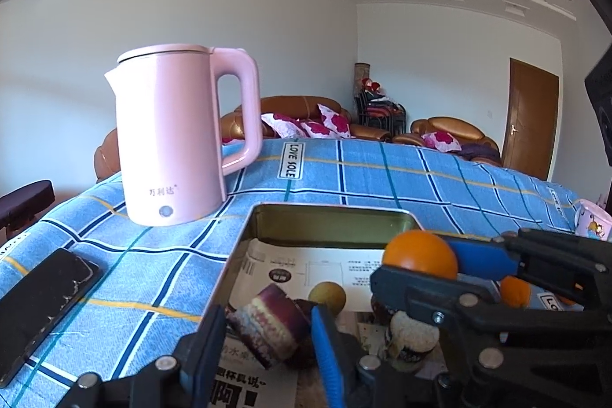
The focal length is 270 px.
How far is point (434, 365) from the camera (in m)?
0.14
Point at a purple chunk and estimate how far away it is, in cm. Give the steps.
Location: (271, 324)
Endpoints: (251, 299), (293, 354)
Size in the image = sqrt((293 - 251)^2 + (354 - 299)^2) = 69 px
True size ≈ 3.2 cm
Distance from the camera = focal length * true size / size in the image = 270 * 3.2 / 69 = 12.5 cm
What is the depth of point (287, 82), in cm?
281.9
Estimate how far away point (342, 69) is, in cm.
343.9
